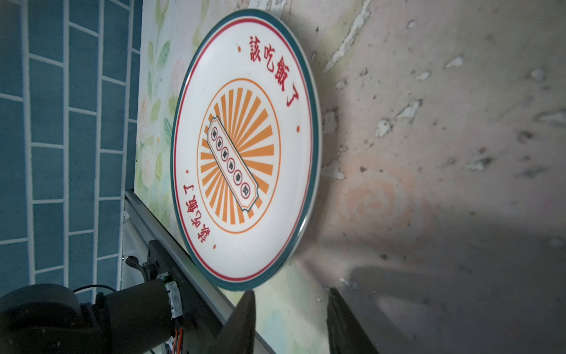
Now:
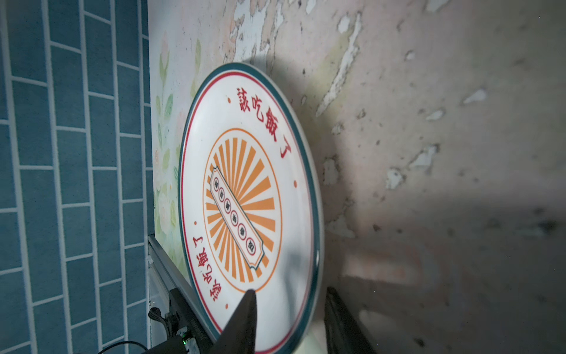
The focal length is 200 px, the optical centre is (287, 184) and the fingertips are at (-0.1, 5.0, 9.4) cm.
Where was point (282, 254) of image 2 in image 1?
[276, 195]
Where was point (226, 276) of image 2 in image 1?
[216, 221]
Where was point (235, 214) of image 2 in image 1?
[232, 162]
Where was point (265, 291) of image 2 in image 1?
[256, 228]
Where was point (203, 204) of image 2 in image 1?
[197, 154]
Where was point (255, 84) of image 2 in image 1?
[271, 32]
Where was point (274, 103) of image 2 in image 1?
[289, 52]
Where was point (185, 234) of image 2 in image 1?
[175, 181]
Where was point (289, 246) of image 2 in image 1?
[284, 187]
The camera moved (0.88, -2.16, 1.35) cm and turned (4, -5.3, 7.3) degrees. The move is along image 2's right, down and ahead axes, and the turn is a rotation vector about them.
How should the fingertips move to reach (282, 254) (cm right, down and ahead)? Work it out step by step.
Same point in image 1: (276, 195)
Lens distortion: small, but non-square pixels can throw off triangulation
Depth ≈ 11.0 cm
Right of the camera ≈ -0.3 cm
Down from the camera ≈ 3.6 cm
Offset = (right, down, depth) − fingertips = (-0.3, 3.6, 11.0) − (-0.1, 5.0, 9.4) = (-0.2, -1.4, 1.6) cm
Between the fingers? no
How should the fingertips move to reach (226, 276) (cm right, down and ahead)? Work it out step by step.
Same point in image 1: (216, 221)
Lens distortion: small, but non-square pixels can throw off triangulation
Depth ≈ 16.2 cm
Right of the camera ≈ -5.0 cm
Down from the camera ≈ 7.0 cm
Offset = (right, down, depth) − fingertips = (-5.0, 7.0, 16.2) − (-0.1, 5.0, 9.4) = (-4.9, 2.0, 6.8) cm
Between the fingers? no
